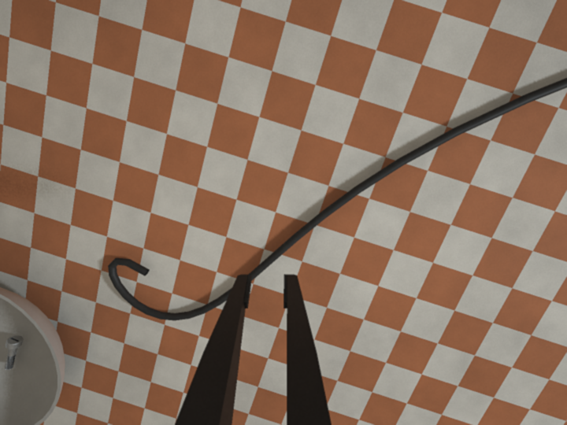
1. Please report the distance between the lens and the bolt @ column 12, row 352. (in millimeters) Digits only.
257
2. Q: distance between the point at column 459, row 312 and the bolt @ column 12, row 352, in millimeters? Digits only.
405
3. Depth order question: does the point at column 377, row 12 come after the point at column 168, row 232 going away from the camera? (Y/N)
N
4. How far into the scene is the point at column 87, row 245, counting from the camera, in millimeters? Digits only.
241
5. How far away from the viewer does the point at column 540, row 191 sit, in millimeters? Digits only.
204
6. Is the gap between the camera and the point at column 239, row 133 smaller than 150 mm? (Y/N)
N
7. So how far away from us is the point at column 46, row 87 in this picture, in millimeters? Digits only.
215
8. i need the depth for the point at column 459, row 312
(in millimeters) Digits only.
228
